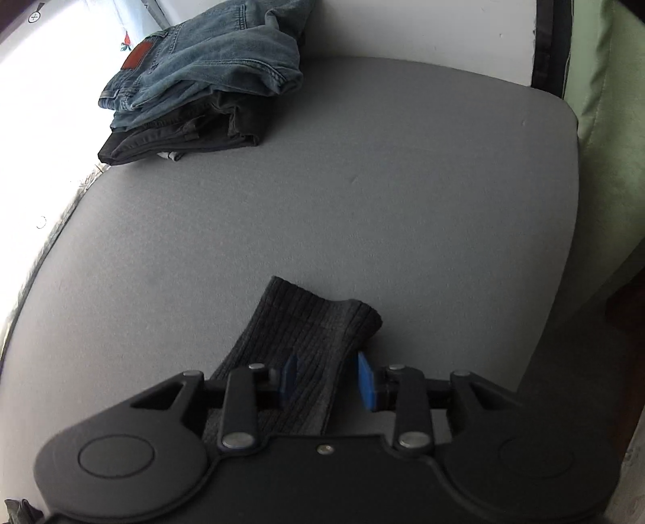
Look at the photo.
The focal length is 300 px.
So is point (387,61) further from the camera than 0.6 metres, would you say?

no

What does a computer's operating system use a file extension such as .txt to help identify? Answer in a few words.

The type of file

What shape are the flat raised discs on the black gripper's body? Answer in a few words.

Round, like circles

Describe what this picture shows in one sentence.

A black gripper with blue on its fingertips is over a dark ribbed piece of fabric on a grey surface, with folded denim clothes stacked at the back.

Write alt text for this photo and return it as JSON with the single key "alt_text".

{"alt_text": "View from above a black gripper reaching toward dark ribbed fabric on a grey surface, with folded clothes behind."}

